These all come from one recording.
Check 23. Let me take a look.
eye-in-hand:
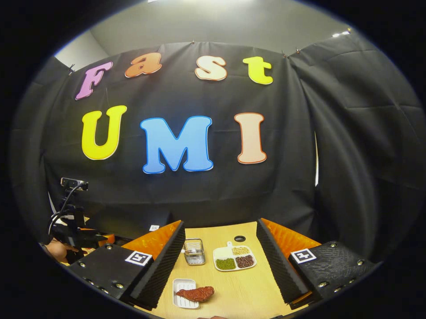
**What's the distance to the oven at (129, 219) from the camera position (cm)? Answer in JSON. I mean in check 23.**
{"answer_cm": 44.1}

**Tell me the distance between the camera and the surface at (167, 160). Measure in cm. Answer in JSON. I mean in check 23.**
{"answer_cm": 64.9}

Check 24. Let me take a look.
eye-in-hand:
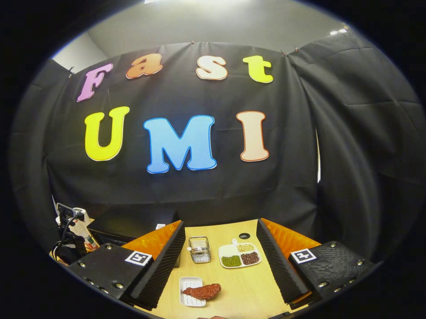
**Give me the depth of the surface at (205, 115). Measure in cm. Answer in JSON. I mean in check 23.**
{"answer_cm": 66.5}

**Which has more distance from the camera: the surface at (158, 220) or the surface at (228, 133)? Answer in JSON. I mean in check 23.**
{"answer": "surface at (228, 133)"}

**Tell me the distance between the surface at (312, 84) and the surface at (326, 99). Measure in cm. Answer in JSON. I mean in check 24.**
{"answer_cm": 15.7}

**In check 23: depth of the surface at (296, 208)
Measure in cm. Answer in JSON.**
{"answer_cm": 67.8}

